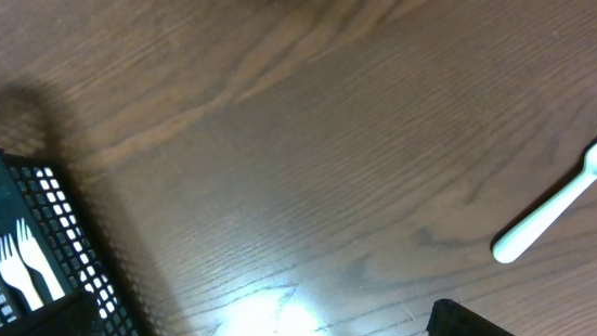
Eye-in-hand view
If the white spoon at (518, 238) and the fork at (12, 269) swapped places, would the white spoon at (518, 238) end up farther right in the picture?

no

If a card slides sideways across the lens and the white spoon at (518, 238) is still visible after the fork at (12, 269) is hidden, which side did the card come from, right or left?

left

